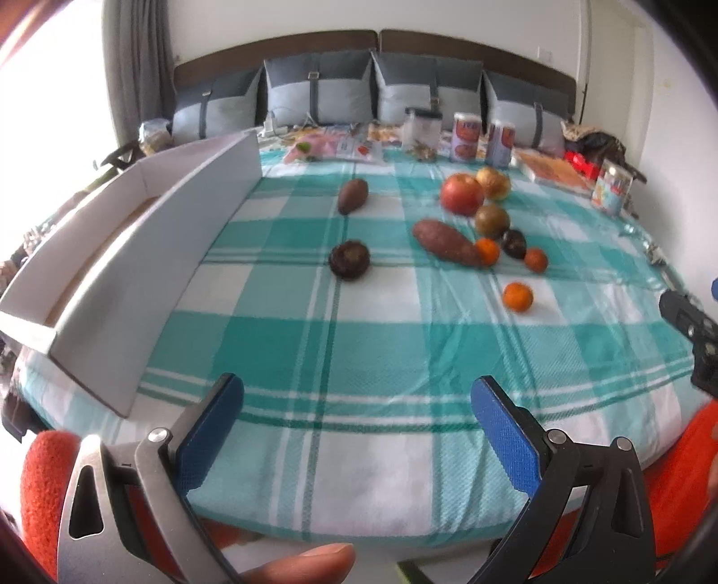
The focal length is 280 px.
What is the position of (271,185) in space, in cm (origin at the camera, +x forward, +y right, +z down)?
(46.5, -15.4, -20.4)

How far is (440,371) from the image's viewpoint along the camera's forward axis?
0.21m

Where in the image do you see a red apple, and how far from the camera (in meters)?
[462, 194], 0.353 meters

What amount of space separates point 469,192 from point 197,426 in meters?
0.40

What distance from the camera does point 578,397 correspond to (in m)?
0.18

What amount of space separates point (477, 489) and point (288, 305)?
0.732 feet

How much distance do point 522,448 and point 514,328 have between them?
19.9cm

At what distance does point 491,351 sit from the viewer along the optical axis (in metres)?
0.22

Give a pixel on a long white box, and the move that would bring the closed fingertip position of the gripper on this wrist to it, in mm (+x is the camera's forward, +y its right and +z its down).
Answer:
(148, 252), offset (78, -197, -78)

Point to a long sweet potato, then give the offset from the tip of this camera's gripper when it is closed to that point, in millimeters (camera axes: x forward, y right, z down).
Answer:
(445, 243), offset (156, 98, -93)

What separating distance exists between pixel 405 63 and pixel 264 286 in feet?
4.57

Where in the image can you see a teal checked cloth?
[359,342]

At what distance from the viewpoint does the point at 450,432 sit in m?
0.17

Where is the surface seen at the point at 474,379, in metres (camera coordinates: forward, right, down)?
(0.200, 0.094, 0.065)

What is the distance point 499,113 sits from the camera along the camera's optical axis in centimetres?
107.5

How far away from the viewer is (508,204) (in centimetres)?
41.9

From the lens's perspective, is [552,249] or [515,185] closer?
[552,249]

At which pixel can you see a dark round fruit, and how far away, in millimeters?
(349, 259), 275 millimeters

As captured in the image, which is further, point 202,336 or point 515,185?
point 515,185

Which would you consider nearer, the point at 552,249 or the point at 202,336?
the point at 202,336

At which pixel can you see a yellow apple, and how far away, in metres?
(494, 182), 0.398 metres

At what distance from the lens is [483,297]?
26.4cm

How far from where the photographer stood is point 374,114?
119.0cm
